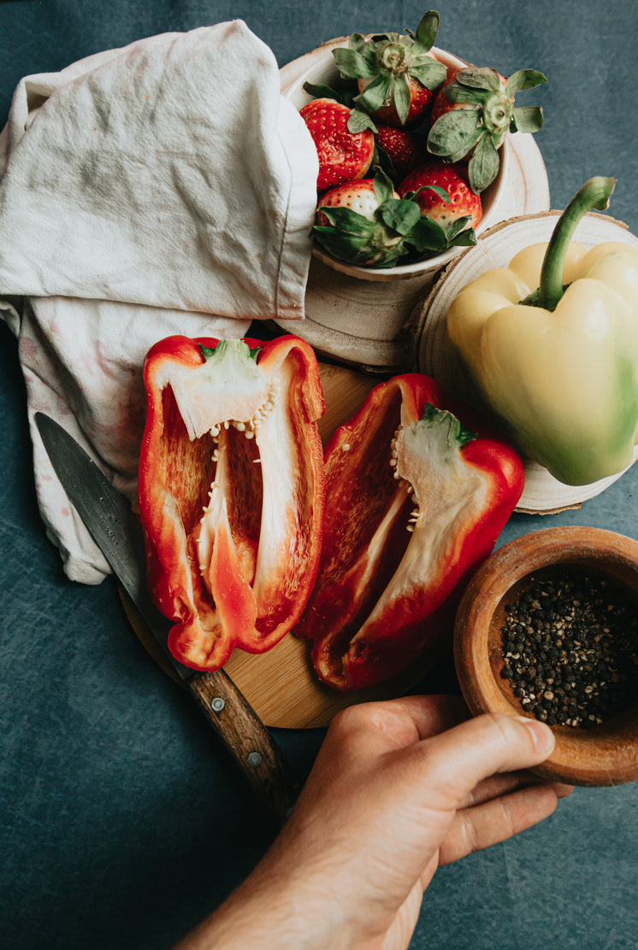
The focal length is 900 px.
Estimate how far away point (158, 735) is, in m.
0.37
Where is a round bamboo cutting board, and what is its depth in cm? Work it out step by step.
Location: (290, 659)
Opposite edges: (281, 725), (347, 369)
Span in the image = sqrt((347 - 281)**2 + (725 - 369)**2) = 362 px
Physical span ~ 14.3 cm
Depth = focal length * physical span / span in the image = 900 * 14.3 / 362 = 35.6 cm
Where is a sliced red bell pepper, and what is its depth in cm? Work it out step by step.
Location: (230, 490)
Opposite edges: (219, 667), (233, 342)
Span in the image = sqrt((233 - 219)**2 + (667 - 342)**2) = 325 px
Physical span ~ 12.1 cm
Depth = focal length * physical span / span in the image = 900 * 12.1 / 325 = 33.5 cm
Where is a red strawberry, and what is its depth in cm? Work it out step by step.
Location: (481, 119)
Opposite edges: (449, 161), (519, 69)
Span in the image = sqrt((519 - 449)**2 + (161 - 69)**2) = 116 px
Physical span ~ 4.0 cm
Depth = focal length * physical span / span in the image = 900 * 4.0 / 116 = 31.0 cm
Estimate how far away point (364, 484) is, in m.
0.36
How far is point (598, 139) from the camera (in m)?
0.40
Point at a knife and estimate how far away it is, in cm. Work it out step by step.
Location: (132, 580)
Opposite edges: (38, 413), (289, 812)
Span in the image = sqrt((289 - 38)**2 + (812 - 413)**2) = 471 px
Physical span ~ 18.3 cm
Depth = focal length * physical span / span in the image = 900 * 18.3 / 471 = 35.0 cm
